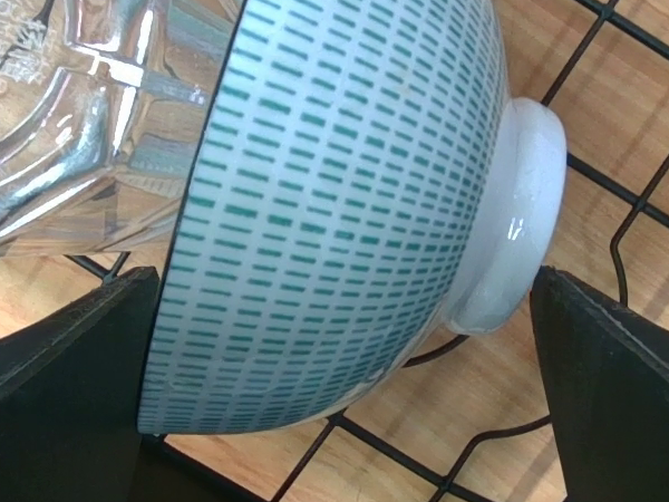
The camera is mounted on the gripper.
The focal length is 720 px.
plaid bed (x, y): Not in this picture.
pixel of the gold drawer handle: Not in view.
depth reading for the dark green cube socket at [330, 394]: Not in this picture.
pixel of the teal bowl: [348, 142]
